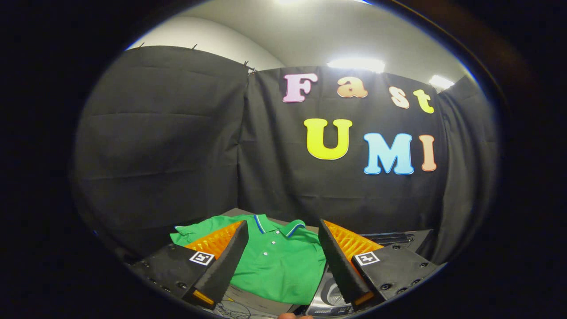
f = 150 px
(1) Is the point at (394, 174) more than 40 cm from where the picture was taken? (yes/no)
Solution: yes
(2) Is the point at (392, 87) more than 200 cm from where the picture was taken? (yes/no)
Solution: no
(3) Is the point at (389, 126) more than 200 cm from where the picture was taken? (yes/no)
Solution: no
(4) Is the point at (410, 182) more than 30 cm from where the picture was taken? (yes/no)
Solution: yes
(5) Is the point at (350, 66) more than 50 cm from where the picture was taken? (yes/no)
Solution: yes
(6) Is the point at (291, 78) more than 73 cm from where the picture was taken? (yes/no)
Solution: yes
